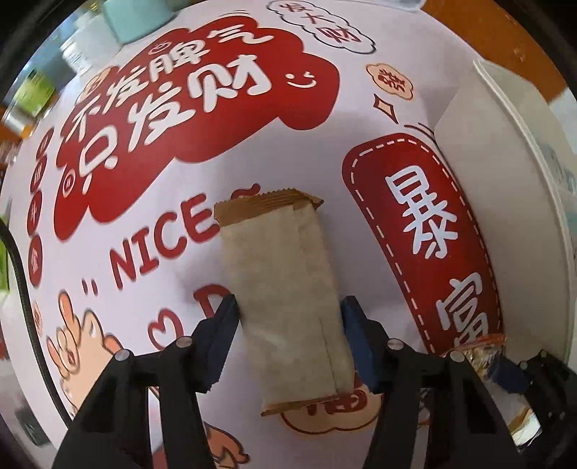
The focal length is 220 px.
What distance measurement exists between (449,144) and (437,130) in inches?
0.71

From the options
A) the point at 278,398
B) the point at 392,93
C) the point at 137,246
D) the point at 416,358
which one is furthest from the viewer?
the point at 392,93

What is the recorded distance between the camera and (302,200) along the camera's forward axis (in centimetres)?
12.0

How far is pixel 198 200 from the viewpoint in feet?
0.442

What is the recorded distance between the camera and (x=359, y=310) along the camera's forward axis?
0.329ft

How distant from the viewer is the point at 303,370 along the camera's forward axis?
105 millimetres

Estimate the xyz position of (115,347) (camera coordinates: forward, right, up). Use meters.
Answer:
(0.117, -0.131, -0.079)

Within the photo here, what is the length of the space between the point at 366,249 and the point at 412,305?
0.050m

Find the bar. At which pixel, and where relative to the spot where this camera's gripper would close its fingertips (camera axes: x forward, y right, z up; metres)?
[285, 289], offset (-0.018, -0.001, 0.012)

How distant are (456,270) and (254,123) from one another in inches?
7.30

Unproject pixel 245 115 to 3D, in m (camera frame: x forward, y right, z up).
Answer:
(0.146, -0.031, 0.097)

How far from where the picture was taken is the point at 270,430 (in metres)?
0.111

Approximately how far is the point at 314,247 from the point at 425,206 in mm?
92

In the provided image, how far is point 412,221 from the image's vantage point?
0.134 m

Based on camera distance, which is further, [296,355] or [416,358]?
[296,355]

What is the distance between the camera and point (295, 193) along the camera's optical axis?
12.0 centimetres

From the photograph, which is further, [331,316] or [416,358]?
[331,316]

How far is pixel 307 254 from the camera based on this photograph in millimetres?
115
